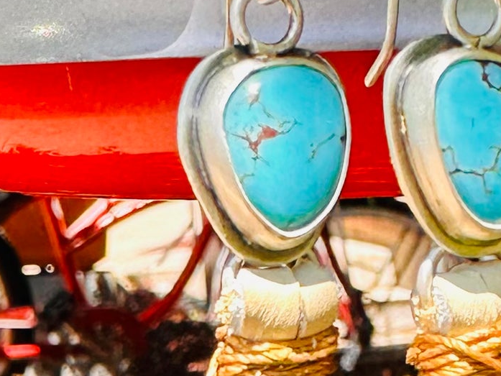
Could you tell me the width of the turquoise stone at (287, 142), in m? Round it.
0.01 meters
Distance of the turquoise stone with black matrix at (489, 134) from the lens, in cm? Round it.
21 centimeters
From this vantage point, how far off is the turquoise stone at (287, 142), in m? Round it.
0.21 meters
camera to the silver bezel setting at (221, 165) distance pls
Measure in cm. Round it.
20 centimeters
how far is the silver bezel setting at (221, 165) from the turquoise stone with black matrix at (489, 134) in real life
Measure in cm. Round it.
2 centimeters
